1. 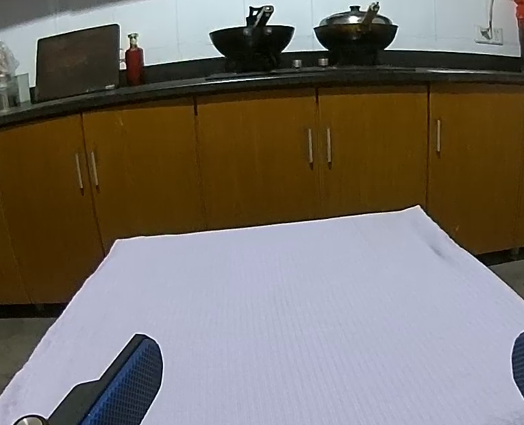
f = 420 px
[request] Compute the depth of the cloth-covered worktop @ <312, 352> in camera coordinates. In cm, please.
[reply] Around 40.1 centimeters.
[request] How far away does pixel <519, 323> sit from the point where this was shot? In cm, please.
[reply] Around 37.2 centimeters.
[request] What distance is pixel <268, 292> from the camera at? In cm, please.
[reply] Around 52.8 centimeters.
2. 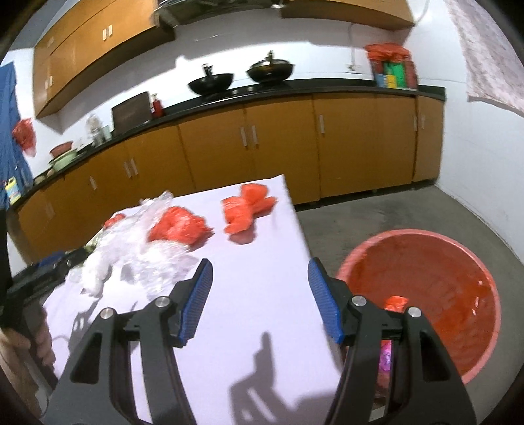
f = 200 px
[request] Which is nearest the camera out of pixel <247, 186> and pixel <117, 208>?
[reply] Pixel <247, 186>.
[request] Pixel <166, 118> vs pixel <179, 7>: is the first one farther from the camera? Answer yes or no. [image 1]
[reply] No.
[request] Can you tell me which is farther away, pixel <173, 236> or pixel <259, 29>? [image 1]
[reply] Pixel <259, 29>.
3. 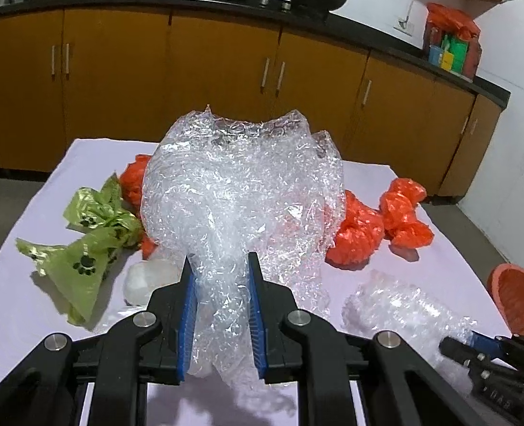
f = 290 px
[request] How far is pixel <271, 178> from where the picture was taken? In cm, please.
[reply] Around 16.3 centimeters.
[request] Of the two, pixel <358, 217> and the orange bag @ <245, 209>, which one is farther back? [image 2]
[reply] Pixel <358, 217>.
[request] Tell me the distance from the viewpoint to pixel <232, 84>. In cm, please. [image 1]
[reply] Around 123.5 centimeters.
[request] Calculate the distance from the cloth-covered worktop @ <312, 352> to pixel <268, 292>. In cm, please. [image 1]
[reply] Around 13.8 centimeters.
